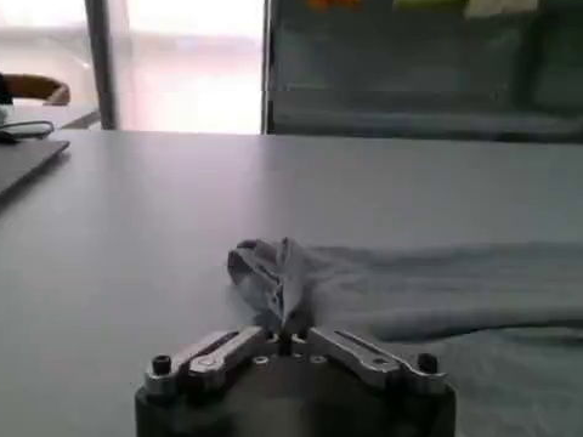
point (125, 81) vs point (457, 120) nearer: point (457, 120)
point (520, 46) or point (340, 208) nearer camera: point (340, 208)
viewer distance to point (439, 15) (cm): 144
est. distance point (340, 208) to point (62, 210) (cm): 26
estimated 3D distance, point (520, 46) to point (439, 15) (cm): 33
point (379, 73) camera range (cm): 151
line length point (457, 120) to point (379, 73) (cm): 42
